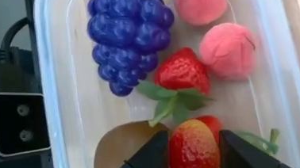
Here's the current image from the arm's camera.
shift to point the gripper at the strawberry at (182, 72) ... 0 cm to the left / 2 cm up
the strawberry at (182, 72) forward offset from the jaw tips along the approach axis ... 4 cm
